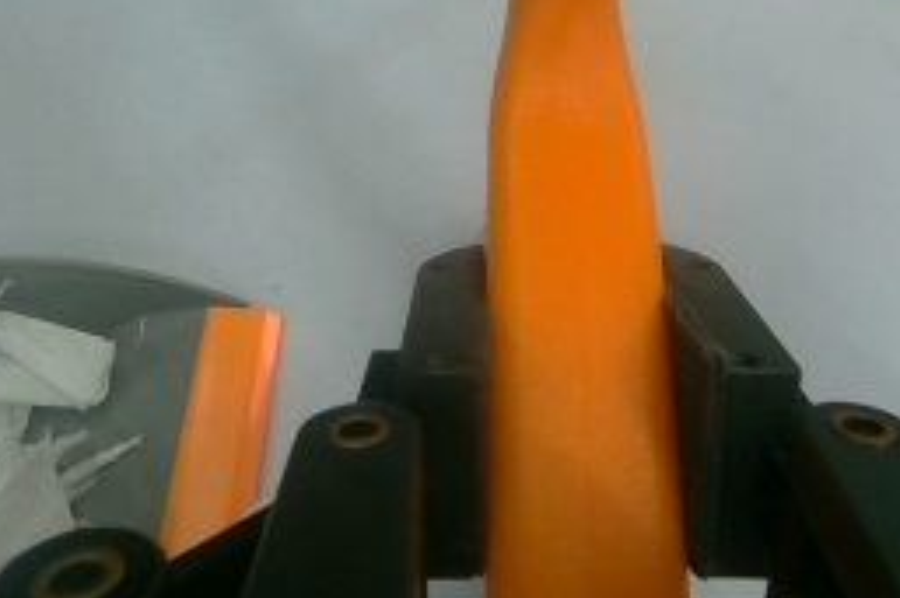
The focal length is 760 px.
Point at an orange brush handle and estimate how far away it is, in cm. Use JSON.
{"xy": [586, 585], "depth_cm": 7.7}
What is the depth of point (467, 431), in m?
0.077
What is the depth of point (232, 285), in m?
0.191
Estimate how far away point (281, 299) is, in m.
0.188
